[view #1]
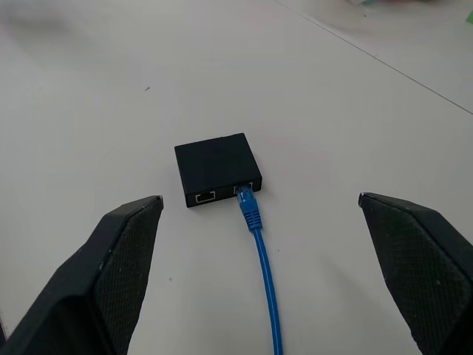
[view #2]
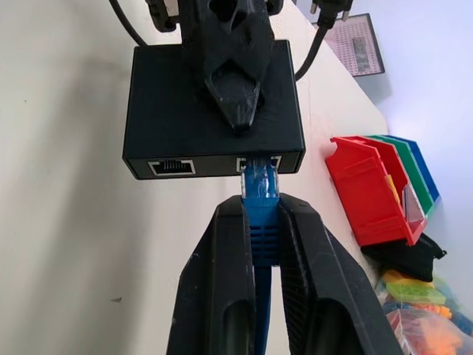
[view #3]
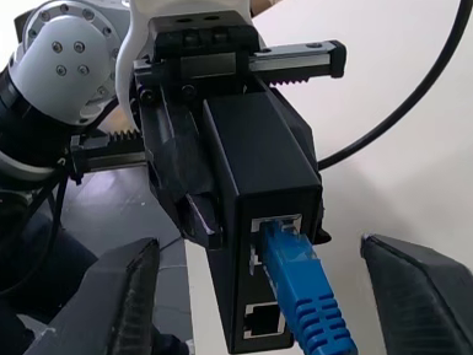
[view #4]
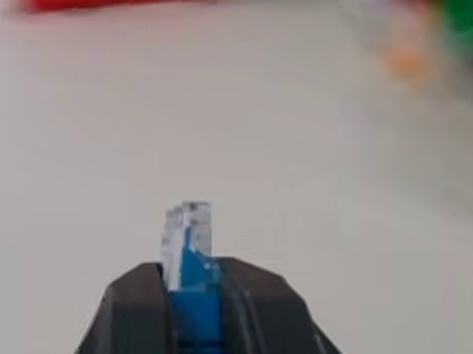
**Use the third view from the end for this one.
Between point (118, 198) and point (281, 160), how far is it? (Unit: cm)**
About 13.8 centimeters apart.

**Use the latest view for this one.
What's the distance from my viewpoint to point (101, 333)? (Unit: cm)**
7.2 centimeters, roughly.

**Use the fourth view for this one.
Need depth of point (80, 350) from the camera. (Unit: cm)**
7.1 centimeters from the camera.

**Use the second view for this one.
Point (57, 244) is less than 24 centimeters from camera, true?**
Yes.

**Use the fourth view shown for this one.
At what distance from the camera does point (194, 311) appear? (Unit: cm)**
About 8.4 centimeters.

